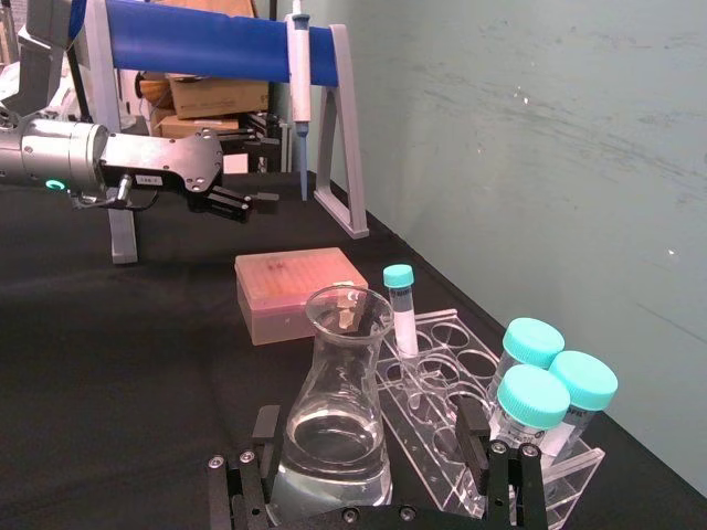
Which would the camera see as farther away: the pink tip box at (301, 289) or the blue bar at (200, 45)? Format: JSON

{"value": "blue bar"}

From this vantage point, how far off is the point at (119, 38)? Give it in cm. Format: JSON

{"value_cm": 45}

depth from camera for the conical flask at (334, 412)
Give it in cm. Format: JSON

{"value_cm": 23}

distance from camera to the point at (22, 257)? Give it in cm. Format: JSON

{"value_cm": 49}

distance from the point at (119, 38) to the blue bar at (200, 45)? Give it in cm. Format: JSON

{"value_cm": 8}

